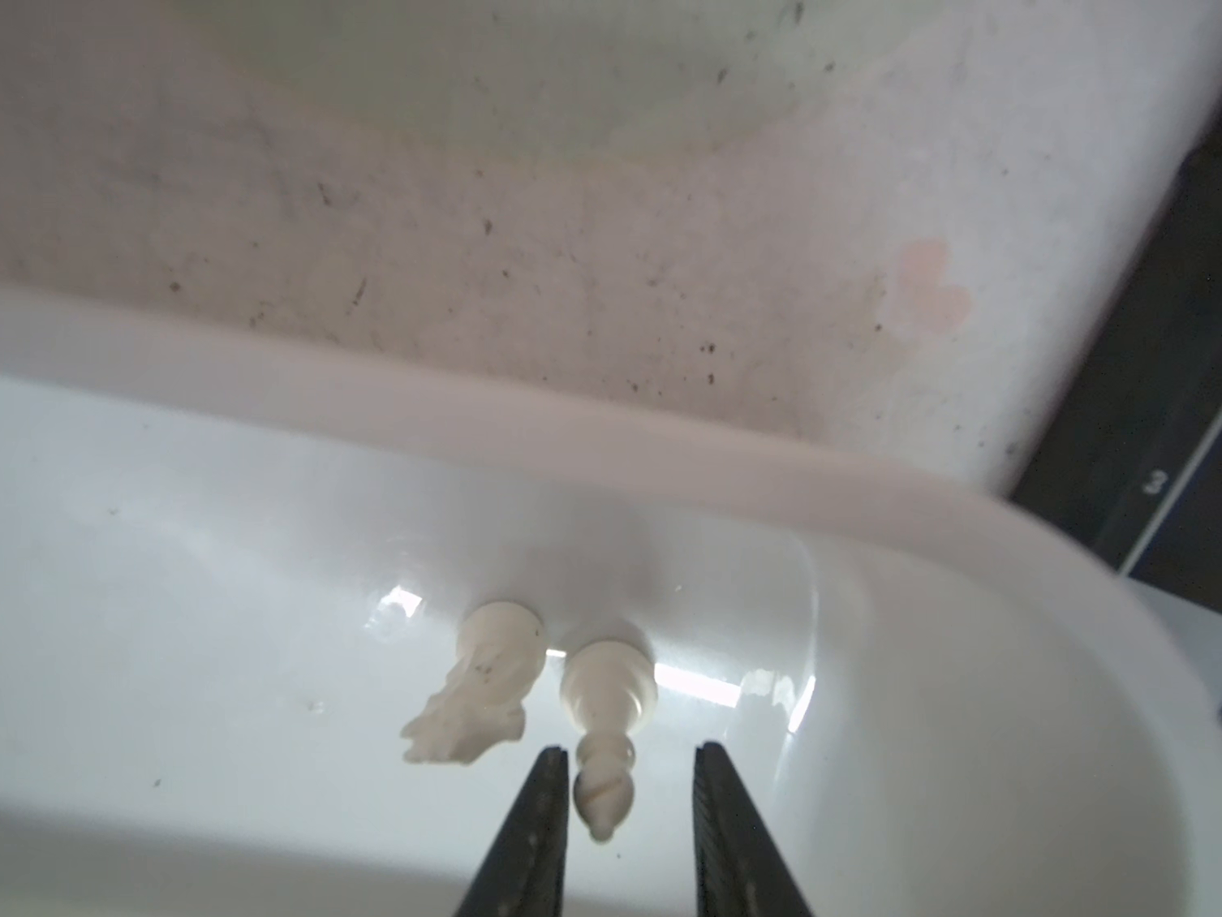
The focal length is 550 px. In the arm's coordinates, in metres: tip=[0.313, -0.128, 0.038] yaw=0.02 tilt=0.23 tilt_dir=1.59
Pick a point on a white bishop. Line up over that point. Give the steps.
White bishop: pixel (603, 788)
Where the gripper would land: (630, 785)
Error right in the picture ≈ -0.004 m
Error up in the picture ≈ 0.004 m
Picture right, in the arm's axes = (cos(yaw), sin(yaw)) = (cos(0.02), sin(0.02)) = (1.000, 0.020)
Picture up, in the arm's axes = (-sin(yaw), cos(yaw)) = (-0.020, 1.000)
Move = error right * picture right + error up * picture up = -0.004 * (1.000, 0.020) + 0.004 * (-0.020, 1.000) = (-0.004, 0.004) m
Goal = tip + move = (0.313, -0.128) + (-0.004, 0.004) = (0.309, -0.124) m
Distance to move = sqrt((-0.004)^2 + 0.004^2) = 0.006 m
Lined up before the move (within 0.02 m)? 0.006 < 0.02, so yes
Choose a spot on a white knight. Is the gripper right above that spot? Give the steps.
White knight: pixel (477, 700)
Where the gripper would land: (630, 785)
Error right in the picture ≈ -0.026 m
Error up in the picture ≈ 0.014 m
Picture right, in the arm's axes = (cos(yaw), sin(yaw)) = (cos(0.02), sin(0.02)) = (1.000, 0.020)
Picture up, in the arm's axes = (-sin(yaw), cos(yaw)) = (-0.020, 1.000)
Move = error right * picture right + error up * picture up = -0.026 * (1.000, 0.020) + 0.014 * (-0.020, 1.000) = (-0.026, 0.013) m
Goal = tip + move = (0.313, -0.128) + (-0.026, 0.013) = (0.287, -0.115) m
Distance to move = sqrt((-0.026)^2 + 0.013^2) = 0.029 m
Lined up (within 0.02 m)? 0.029 >= 0.02, so no
